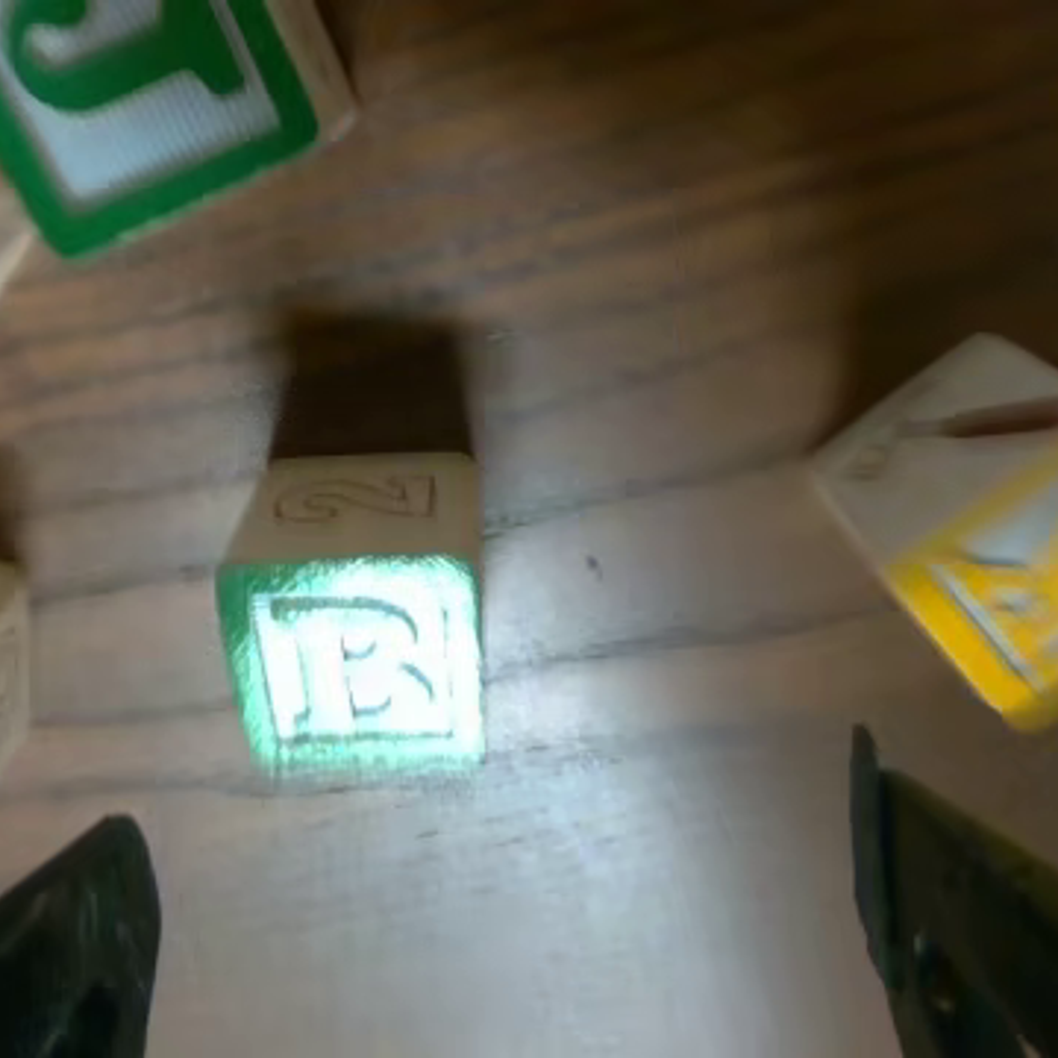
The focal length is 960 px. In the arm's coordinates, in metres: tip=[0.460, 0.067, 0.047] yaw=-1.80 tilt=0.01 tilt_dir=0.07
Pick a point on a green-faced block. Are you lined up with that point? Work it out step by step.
Green-faced block: at (351, 568)
Spot straight below the gripper: (476, 720)
Offset right in the image ≈ -0.014 m
Offset up in the image ≈ 0.021 m
Image right, in the arm's axes = (cos(yaw), sin(yaw)) = (cos(-1.80), sin(-1.80)) = (-0.227, -0.974)
Image up, in the arm's axes = (-sin(yaw), cos(yaw)) = (0.974, -0.227)
Move = offset right × image right + offset up × image up = -0.014 × (-0.227, -0.974) + 0.021 × (0.974, -0.227) = (0.024, 0.009) m
Target = tip + move = (0.460, 0.067) + (0.024, 0.009) = (0.484, 0.076) m
Length of the move = √(0.024² + 0.009²) = 0.026 m
Lined up (within 0.02 m)? 0.026 ≥ 0.02, so no
